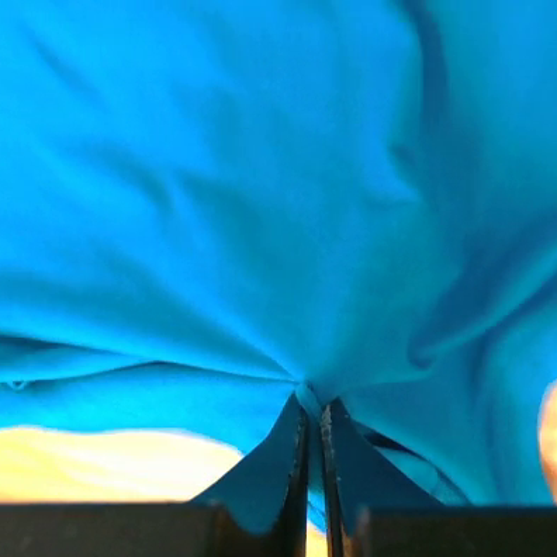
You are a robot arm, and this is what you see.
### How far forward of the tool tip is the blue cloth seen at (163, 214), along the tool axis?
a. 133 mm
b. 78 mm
b

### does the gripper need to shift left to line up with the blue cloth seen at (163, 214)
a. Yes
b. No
a

